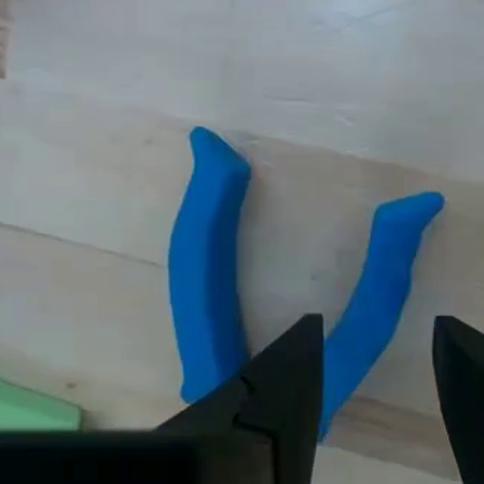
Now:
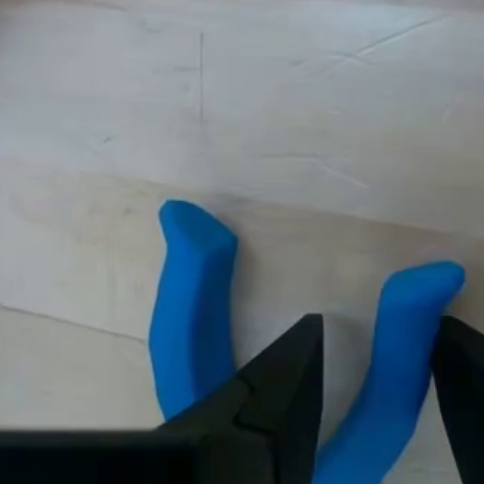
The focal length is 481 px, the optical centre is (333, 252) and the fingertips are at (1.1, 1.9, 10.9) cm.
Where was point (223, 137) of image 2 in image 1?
[243, 80]
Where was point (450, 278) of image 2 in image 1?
[432, 206]
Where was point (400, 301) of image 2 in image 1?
[389, 227]
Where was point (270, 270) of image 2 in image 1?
[276, 198]
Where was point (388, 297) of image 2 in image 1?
[379, 225]
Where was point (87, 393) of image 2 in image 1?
[92, 313]
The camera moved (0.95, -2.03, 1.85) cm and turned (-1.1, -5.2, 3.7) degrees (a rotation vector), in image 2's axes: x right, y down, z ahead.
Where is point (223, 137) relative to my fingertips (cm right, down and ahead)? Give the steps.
Match in image 1: (243, 80)
Lens distortion: small
Without the rotation = (243, 80) rotated by (1.1, 5.2, -3.7) degrees = (276, 77)
Parallax in y = 77 - 137 = -60 px
Pixels from centre = 77 - 252 = -175 px
Depth = (focal length × move down - pixels from centre × move ahead) / parallax = (481 × (-2.03) - (-175) × 1.85) / (-60) = (-976.43 - (-323.75)) / (-60) = -652.68 / (-60) = 10.9 cm
Right of the camera = (x - centre x) × depth / focal length = (223 - 333) × 10.9 / 481 = -2.5 cm
Down from the camera = (y - centre y) × depth / focal length = (137 - 252) × 10.9 / 481 = -2.6 cm
From the fingertips = (right, down, depth) - fingertips = (-2.5, -2.6, 10.9) - (1.1, 1.9, 10.9) = (-3.6, -4.5, 0.0) cm
If I closed now, would that point be between the fingertips? no
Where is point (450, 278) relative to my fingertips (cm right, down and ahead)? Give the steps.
Match in image 1: (432, 206)
Lens distortion: small
Without the rotation = (432, 206) rotated by (1.1, 5.2, -3.7) degrees = (475, 188)
Parallax in y = 188 - 278 = -90 px
Pixels from centre = 188 - 252 = -64 px
Depth = (focal length × move down - pixels from centre × move ahead) / parallax = (481 × (-2.03) - (-64) × 1.85) / (-90) = (-976.43 - (-118.4)) / (-90) = -858.03 / (-90) = 9.5 cm
Right of the camera = (x - centre x) × depth / focal length = (450 - 333) × 9.5 / 481 = 2.3 cm
Down from the camera = (y - centre y) × depth / focal length = (278 - 252) × 9.5 / 481 = 0.5 cm
From the fingertips = (right, down, depth) - fingertips = (2.3, 0.5, 9.5) - (1.1, 1.9, 10.9) = (1.2, -1.4, -1.4) cm
If I closed now, would that point be between the fingertips? maybe
